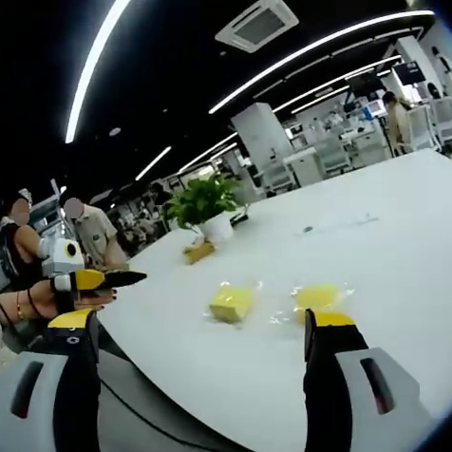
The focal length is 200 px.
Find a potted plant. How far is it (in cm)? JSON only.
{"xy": [187, 209], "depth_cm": 90.9}
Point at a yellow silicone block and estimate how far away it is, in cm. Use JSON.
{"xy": [230, 306], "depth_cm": 38.6}
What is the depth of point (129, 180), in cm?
564.5
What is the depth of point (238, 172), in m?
5.51
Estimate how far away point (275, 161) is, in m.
3.42
